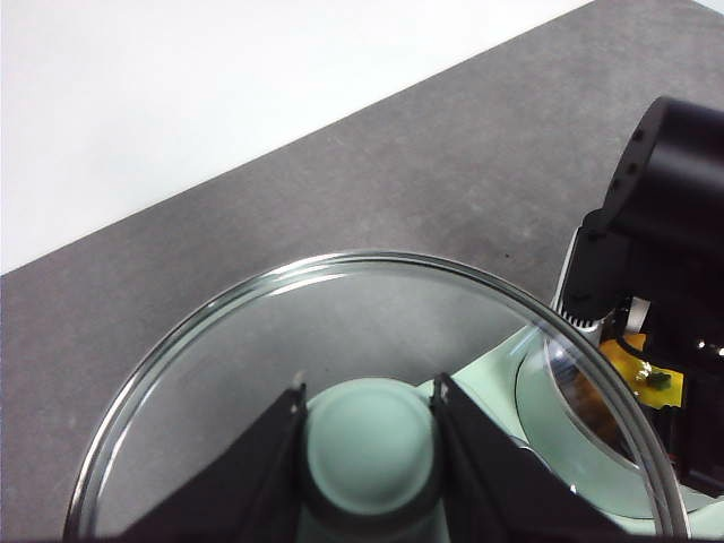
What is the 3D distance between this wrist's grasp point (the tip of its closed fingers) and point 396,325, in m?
0.348

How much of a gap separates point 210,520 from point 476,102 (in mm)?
691

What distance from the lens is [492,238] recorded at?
55.7 centimetres

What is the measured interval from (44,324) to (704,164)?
54.9 centimetres

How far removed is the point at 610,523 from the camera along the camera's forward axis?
0.068 meters

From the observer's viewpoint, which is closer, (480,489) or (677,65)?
(480,489)

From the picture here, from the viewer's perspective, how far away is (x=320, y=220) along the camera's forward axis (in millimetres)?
577

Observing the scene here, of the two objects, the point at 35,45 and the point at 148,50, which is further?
the point at 148,50

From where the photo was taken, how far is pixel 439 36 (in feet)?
2.265

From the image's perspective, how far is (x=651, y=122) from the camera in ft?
0.735

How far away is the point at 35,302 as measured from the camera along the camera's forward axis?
51.9 centimetres

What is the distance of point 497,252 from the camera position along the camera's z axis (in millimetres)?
545

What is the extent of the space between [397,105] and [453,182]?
0.518 ft

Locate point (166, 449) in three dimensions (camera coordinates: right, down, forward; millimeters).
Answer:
(-152, 132, 384)

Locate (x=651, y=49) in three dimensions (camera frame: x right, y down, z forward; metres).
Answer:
(0.408, -0.325, 0.750)

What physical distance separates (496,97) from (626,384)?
613 mm

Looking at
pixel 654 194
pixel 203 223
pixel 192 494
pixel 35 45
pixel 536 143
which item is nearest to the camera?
pixel 192 494

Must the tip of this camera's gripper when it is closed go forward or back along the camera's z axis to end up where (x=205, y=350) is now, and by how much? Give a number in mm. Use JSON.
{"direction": "forward", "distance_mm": 31}

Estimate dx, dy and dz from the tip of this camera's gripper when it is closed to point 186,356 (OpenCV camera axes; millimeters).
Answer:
(-56, -4, 29)

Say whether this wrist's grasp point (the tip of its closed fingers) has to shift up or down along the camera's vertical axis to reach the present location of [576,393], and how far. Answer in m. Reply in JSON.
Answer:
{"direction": "down", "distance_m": 0.039}

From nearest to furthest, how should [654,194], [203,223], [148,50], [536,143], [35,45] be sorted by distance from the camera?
[654,194]
[35,45]
[148,50]
[203,223]
[536,143]

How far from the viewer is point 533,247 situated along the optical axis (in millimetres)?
549

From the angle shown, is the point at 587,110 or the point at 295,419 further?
the point at 587,110

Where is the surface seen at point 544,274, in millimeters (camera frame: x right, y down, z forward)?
(179, 2, 529)

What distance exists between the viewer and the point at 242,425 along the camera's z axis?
434mm

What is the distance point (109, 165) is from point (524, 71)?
1.802ft

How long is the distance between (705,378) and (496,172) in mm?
393
